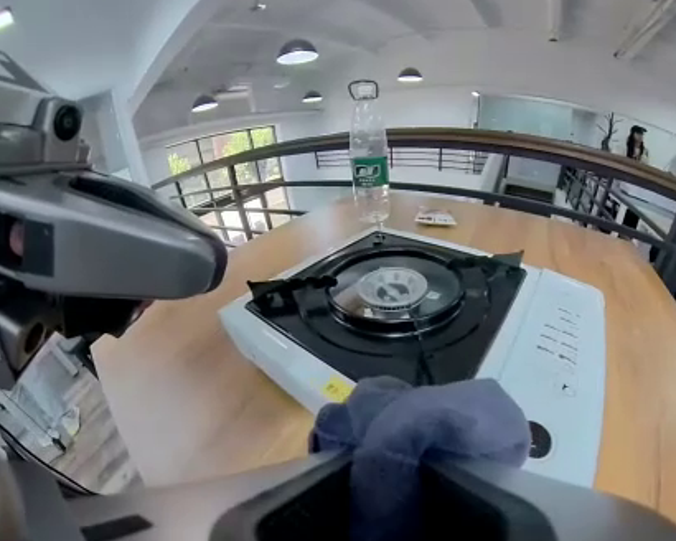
Order the surface at (477,484) and the surface at (437,122) by distance to the camera: which is closest?
Options: the surface at (477,484) | the surface at (437,122)
Answer: the surface at (477,484)
How far away does the blue cloth seen at (416,462) sit from the point where this was shot?
Options: 1.3 inches | 2.8 inches | 0.6 inches
Answer: 2.8 inches
What's the depth to the surface at (406,190)?
Options: 41.5 inches | 9.4 inches | 19.8 inches | 4.5 inches
Answer: 41.5 inches
How far away does the surface at (287,152) sit from the point where this was shot?
Options: 78.9 inches | 53.8 inches
Answer: 53.8 inches
Estimate the distance from the camera to the surface at (304,421).
Options: 4.2 inches | 28.4 inches | 8.0 inches | 15.1 inches
Answer: 8.0 inches
From the viewpoint of this shot, is the surface at (330,114) under 400 inches away?
Options: No | Yes
Answer: Yes
Straight-line distance, the surface at (389,226) to the blue cloth seen at (416,462)?
Options: 62.4 inches | 37.8 inches | 13.9 inches | 22.9 inches
Answer: 22.9 inches
depth from camera for the surface at (389,226)
Options: 15.7 inches | 24.2 inches
Answer: 24.2 inches
